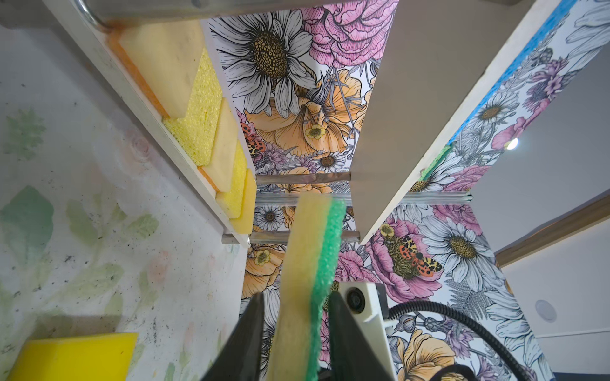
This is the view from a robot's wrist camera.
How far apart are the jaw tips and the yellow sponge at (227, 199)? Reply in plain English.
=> Straight-line range from the fingertips to the yellow sponge at (227, 199): 265 millimetres.
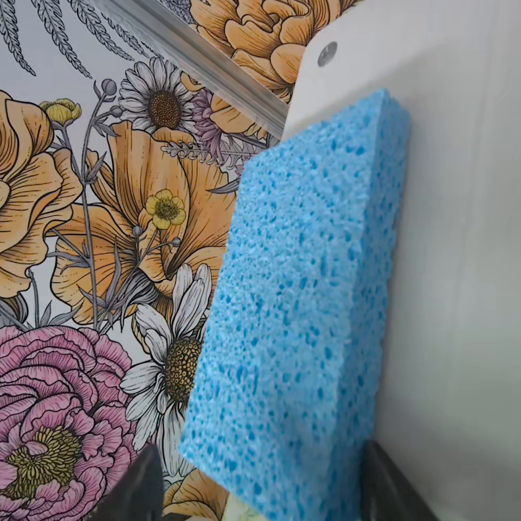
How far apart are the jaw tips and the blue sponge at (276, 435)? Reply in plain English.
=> Straight-line range from the fingertips to the blue sponge at (276, 435): 12 millimetres.
